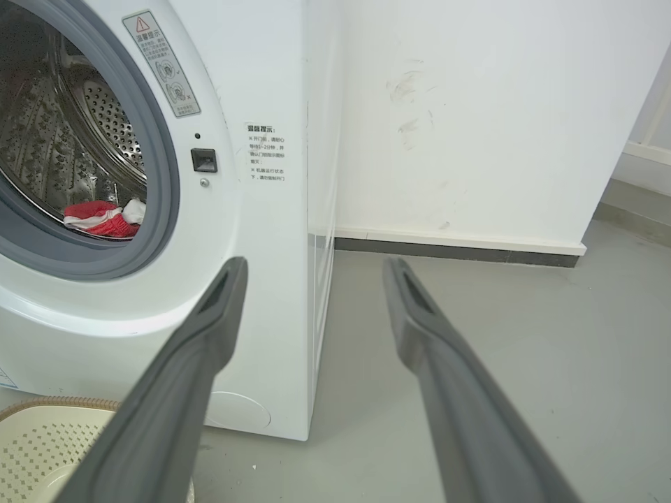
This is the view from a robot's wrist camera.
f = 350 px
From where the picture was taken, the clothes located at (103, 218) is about 47 cm away.
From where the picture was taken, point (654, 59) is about 71 cm away.
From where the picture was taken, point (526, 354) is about 75 cm away.
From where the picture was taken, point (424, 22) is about 71 cm away.
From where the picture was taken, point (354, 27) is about 71 cm away.
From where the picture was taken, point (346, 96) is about 79 cm away.
